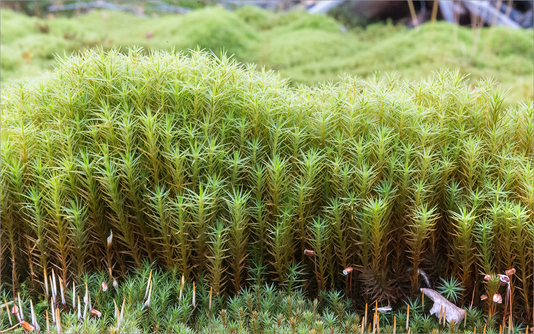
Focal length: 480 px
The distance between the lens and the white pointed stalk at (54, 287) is 21.0 centimeters.
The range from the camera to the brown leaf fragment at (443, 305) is 20.9 centimeters.
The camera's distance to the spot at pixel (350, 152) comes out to 21.5 centimeters.
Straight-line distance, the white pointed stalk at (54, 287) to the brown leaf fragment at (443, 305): 16.9 centimeters.
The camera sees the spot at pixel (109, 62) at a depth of 22.2 centimeters.
